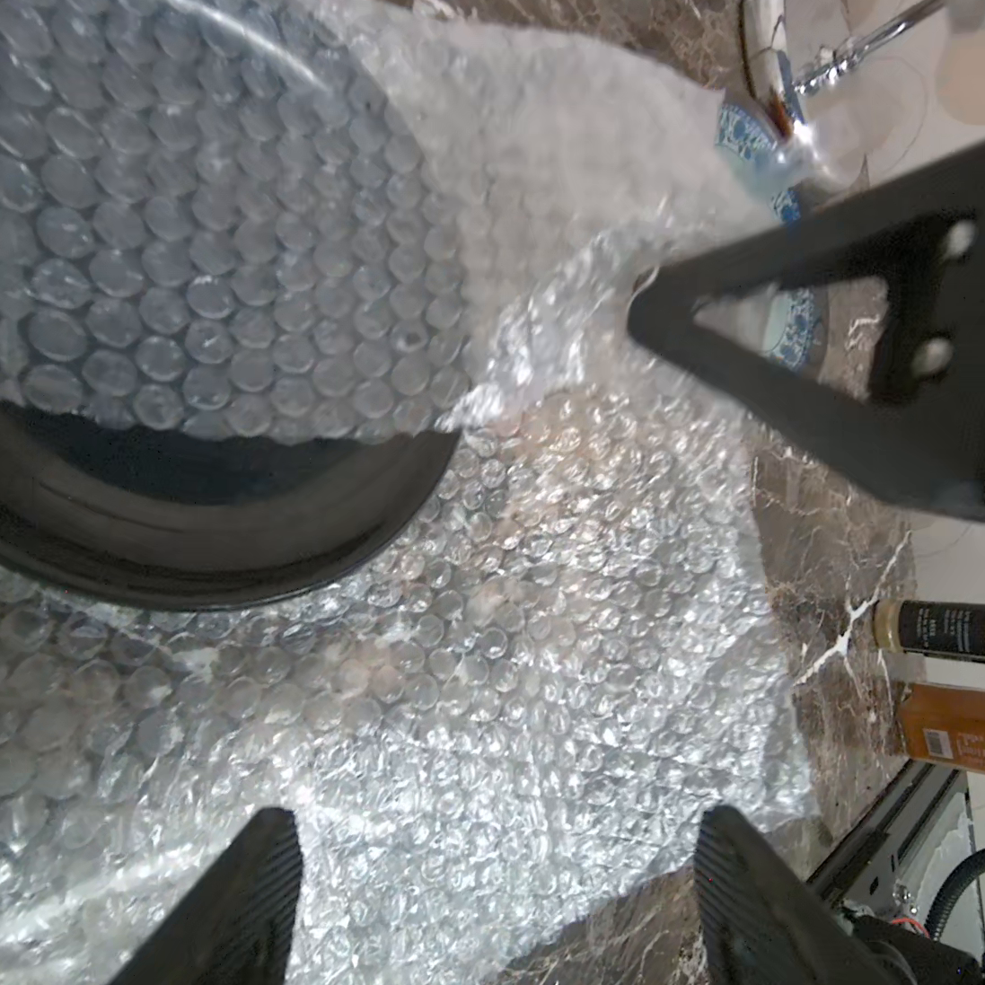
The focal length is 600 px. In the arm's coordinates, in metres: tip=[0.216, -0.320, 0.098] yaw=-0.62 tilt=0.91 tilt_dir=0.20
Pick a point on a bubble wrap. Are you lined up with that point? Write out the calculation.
Bubble wrap: at (431, 706)
Spot straight below the gripper: (275, 741)
Offset right in the picture: about 0.049 m
Offset up in the picture: about 0.003 m
Picture right, in the arm's axes = (cos(yaw), sin(yaw)) = (cos(-0.62), sin(-0.62)) = (0.814, -0.581)
Picture up, in the arm's axes = (-sin(yaw), cos(yaw)) = (0.581, 0.814)
Move = offset right * picture right + offset up * picture up = 0.049 * (0.814, -0.581) + 0.003 * (0.581, 0.814) = (0.042, -0.026) m
New position = tip + move = (0.216, -0.320) + (0.042, -0.026) = (0.258, -0.346) m
Length of the move = sqrt(0.042^2 + (-0.026)^2) = 0.049 m
Lined up (within 0.02 m)? 0.049 >= 0.02, so no
